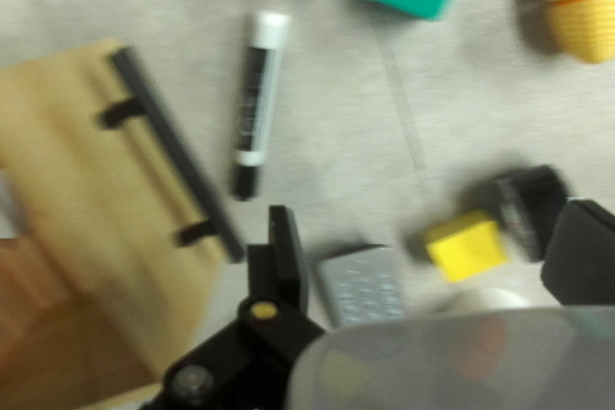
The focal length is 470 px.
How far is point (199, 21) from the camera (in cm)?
28.5
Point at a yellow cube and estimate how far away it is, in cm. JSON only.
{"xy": [464, 246], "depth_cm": 29.5}
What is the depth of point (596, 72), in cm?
26.9
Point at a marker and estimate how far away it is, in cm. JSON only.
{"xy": [271, 22], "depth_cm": 26.4}
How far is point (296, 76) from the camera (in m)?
0.292
